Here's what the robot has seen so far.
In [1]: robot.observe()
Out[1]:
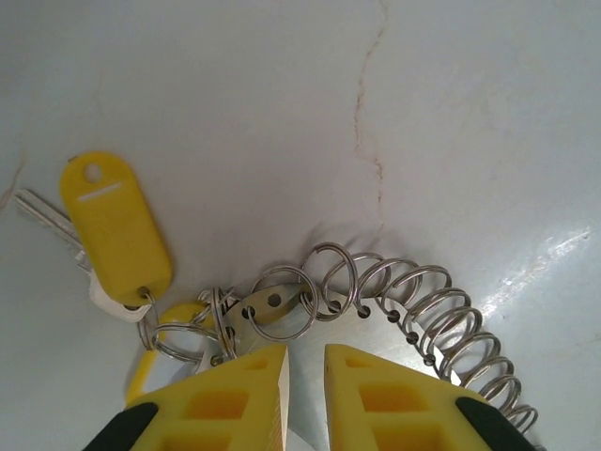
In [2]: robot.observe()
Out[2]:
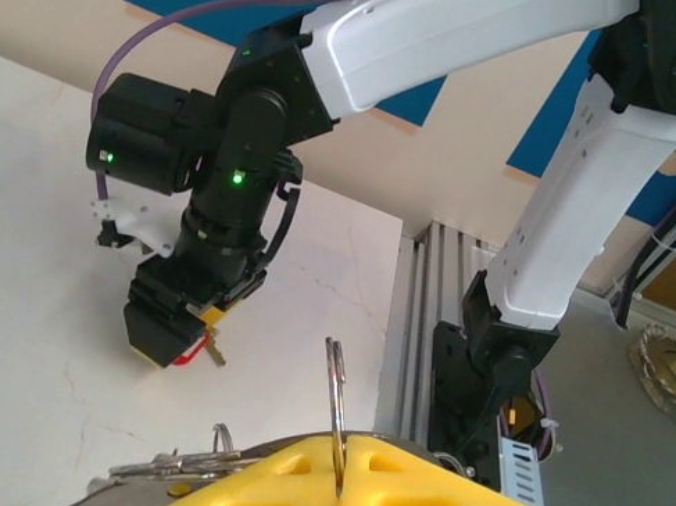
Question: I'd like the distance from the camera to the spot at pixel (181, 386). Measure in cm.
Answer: 46.5 cm.

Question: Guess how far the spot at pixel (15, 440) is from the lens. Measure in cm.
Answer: 38.6 cm.

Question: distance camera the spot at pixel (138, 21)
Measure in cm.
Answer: 71.2 cm.

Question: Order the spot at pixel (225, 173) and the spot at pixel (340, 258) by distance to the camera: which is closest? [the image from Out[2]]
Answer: The spot at pixel (225, 173).

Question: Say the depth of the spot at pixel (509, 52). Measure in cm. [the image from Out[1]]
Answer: 10.9 cm.

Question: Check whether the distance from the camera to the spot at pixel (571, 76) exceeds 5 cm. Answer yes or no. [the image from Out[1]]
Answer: Yes.

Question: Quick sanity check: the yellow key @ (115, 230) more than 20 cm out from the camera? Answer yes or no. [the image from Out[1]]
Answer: No.

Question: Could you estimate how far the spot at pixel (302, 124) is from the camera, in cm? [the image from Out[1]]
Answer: 11.1 cm.

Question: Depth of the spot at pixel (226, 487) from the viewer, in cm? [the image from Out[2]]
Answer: 7.4 cm.

